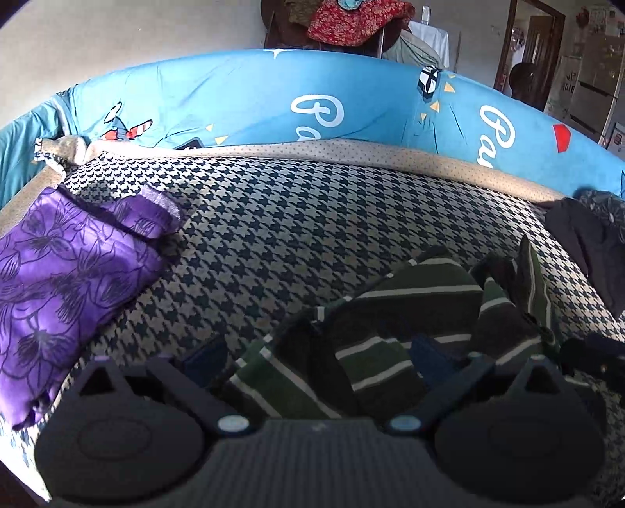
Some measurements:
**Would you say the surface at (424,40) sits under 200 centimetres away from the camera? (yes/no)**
Yes

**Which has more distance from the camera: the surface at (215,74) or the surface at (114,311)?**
The surface at (215,74)

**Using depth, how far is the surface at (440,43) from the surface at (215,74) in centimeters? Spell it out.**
One hundred fifty-three centimetres

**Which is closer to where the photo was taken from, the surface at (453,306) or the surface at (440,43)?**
The surface at (453,306)

